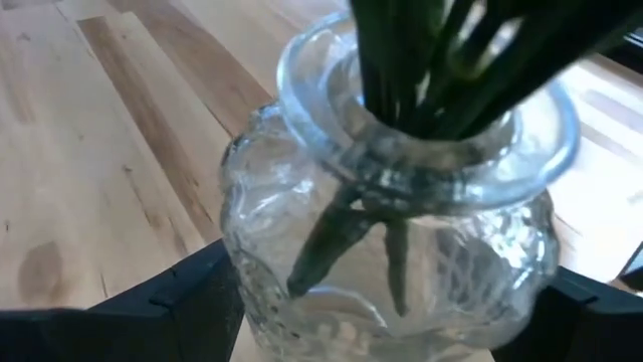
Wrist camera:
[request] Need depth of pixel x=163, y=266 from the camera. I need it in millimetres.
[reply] 156 millimetres
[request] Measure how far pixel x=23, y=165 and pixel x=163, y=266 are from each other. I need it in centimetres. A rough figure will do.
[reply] 11 centimetres
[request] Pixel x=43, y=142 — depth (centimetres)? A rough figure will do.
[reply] 20 centimetres
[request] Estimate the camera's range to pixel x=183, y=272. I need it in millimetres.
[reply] 72 millimetres
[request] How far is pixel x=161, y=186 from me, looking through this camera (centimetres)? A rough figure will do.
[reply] 18 centimetres
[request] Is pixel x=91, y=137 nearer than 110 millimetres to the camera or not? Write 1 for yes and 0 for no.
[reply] 0
